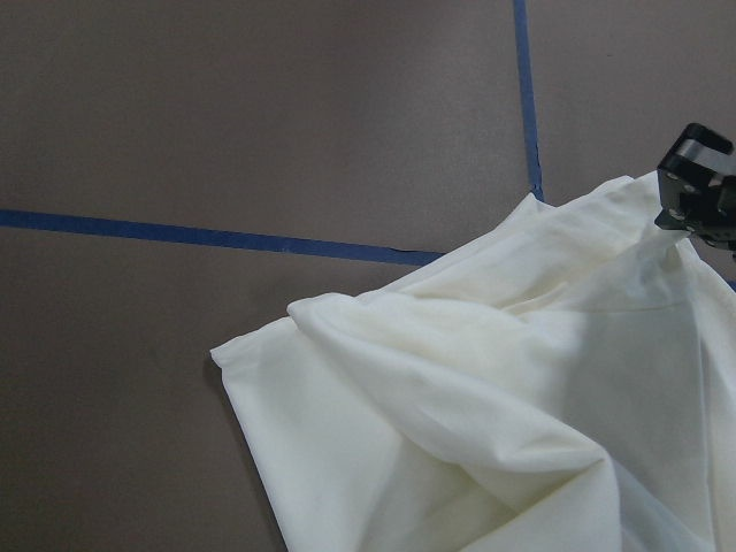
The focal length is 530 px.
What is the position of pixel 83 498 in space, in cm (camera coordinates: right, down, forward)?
(-14.0, 10.8, 26.2)

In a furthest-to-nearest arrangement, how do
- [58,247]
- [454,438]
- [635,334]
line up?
[635,334] → [58,247] → [454,438]

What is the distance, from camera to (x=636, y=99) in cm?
41.2

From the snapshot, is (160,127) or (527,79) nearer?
(160,127)

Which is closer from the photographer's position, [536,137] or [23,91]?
[23,91]

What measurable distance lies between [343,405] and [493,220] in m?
0.157

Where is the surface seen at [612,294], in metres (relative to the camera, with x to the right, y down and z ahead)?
(0.149, 0.010, 0.326)

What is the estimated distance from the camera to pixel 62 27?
34.2 centimetres

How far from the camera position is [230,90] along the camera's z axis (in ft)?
1.145

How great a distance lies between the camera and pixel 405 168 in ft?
1.156

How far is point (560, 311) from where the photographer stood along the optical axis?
319mm

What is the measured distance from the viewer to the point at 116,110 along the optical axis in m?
0.331

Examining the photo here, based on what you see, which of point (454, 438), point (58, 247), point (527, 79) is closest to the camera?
point (454, 438)

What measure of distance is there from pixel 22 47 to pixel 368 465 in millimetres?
330

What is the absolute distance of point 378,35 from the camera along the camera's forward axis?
1.265 feet

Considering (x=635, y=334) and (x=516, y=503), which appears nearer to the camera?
(x=516, y=503)

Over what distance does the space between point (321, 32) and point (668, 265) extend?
0.919 ft

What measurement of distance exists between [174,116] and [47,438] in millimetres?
199

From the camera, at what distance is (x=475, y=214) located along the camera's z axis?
35.1 cm

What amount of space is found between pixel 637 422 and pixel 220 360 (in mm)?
239

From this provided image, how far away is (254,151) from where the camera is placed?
13.29 inches

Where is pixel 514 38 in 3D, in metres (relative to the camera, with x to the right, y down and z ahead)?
(0.112, -0.184, 0.408)

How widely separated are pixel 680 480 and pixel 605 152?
22.4 cm
